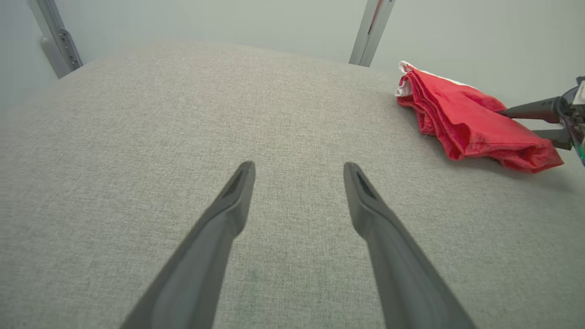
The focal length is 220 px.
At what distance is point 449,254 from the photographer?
178 mm

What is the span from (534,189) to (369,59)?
2.037 ft

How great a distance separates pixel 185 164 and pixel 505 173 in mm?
348

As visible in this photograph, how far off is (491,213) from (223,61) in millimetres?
393

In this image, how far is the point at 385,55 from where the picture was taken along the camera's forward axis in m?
0.728

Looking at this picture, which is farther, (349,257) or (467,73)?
(467,73)

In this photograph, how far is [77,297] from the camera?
0.414 ft

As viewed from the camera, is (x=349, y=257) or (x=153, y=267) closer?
(x=153, y=267)

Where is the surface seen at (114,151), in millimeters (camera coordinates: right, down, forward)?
(-160, -4, 194)

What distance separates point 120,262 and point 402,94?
1.129 feet

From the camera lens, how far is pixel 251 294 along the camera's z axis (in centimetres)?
14.3

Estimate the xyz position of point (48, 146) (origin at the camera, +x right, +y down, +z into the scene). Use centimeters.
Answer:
(-22.1, -0.9, 19.0)

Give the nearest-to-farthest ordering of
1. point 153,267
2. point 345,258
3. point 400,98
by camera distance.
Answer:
point 153,267 < point 345,258 < point 400,98

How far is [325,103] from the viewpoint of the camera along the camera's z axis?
295 millimetres

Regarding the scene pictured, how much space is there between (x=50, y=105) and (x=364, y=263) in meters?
0.358

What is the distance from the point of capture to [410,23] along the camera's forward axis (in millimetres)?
662

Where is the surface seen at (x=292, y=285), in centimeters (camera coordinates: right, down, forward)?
(0.0, 8.8, 15.0)

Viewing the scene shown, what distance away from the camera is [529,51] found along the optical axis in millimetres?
683

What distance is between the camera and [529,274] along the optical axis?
0.580 ft

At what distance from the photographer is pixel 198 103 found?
10.13 inches

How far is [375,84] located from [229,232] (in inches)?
14.34

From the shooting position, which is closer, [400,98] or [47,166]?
[47,166]

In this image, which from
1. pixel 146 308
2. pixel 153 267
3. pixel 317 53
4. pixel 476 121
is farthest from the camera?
pixel 317 53
